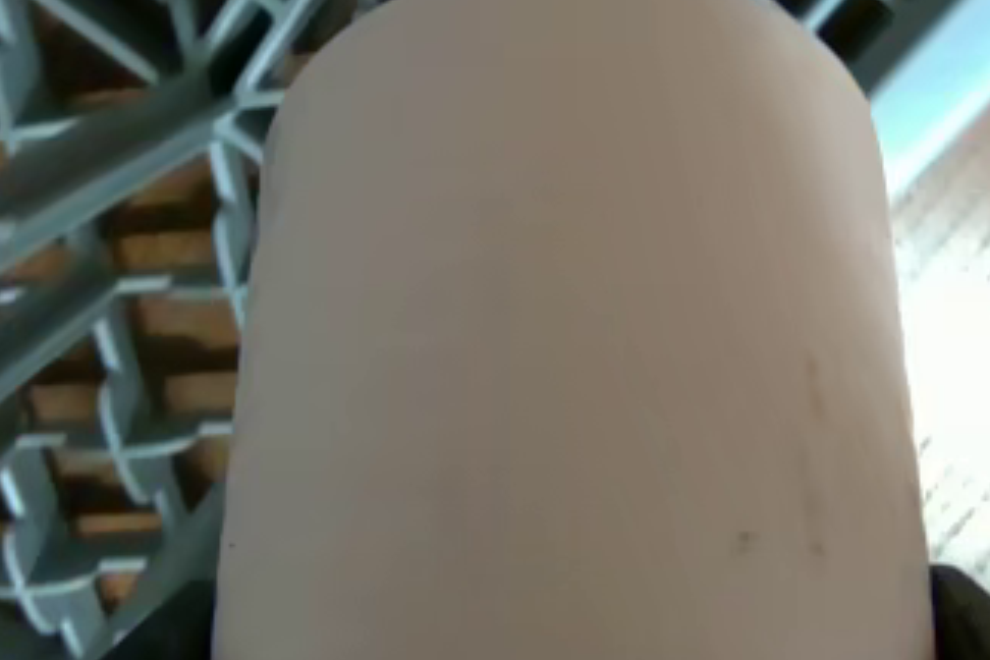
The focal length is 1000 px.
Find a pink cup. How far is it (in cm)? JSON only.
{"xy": [575, 423], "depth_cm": 7.0}
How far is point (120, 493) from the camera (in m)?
0.26
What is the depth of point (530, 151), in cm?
7.8
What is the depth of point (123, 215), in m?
0.22
